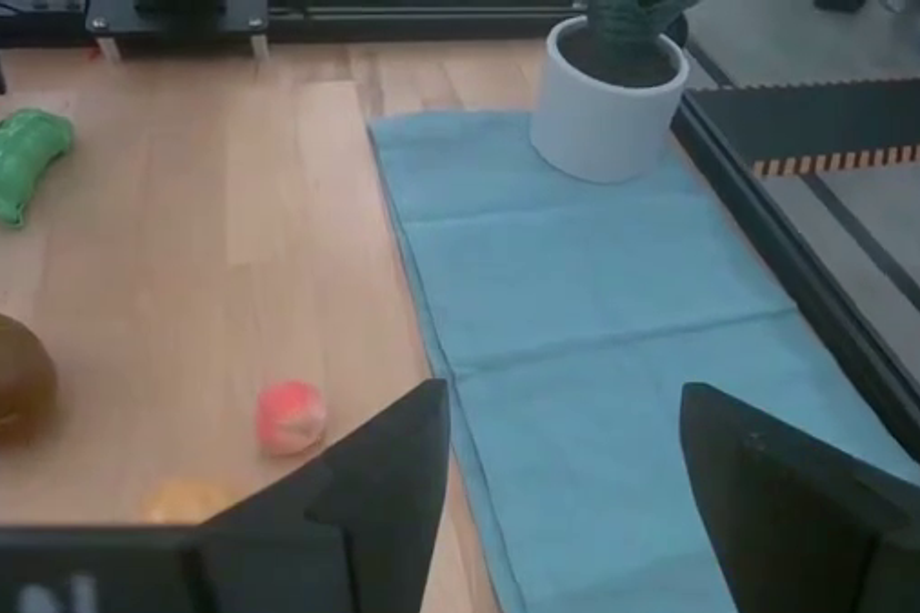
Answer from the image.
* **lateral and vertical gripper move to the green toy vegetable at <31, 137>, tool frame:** Left: 0.29m / up: 0.04m.
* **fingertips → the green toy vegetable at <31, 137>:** 0.40m.
